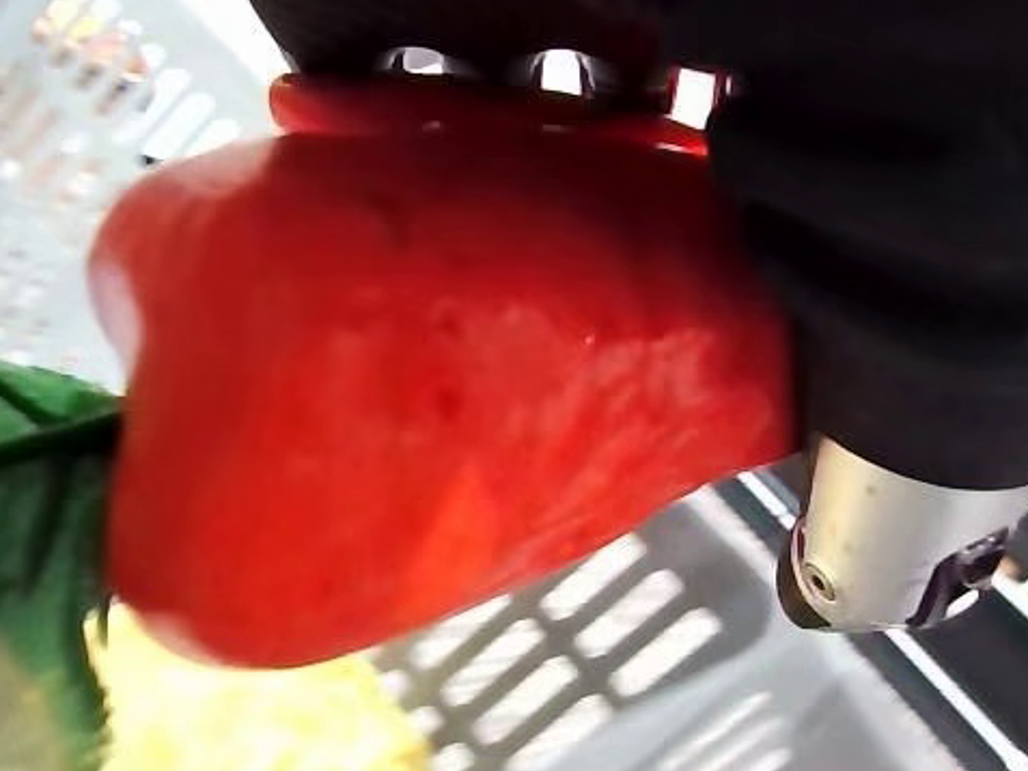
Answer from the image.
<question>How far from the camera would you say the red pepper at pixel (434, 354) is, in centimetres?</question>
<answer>5.8cm</answer>
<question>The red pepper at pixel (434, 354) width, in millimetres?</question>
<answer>66mm</answer>
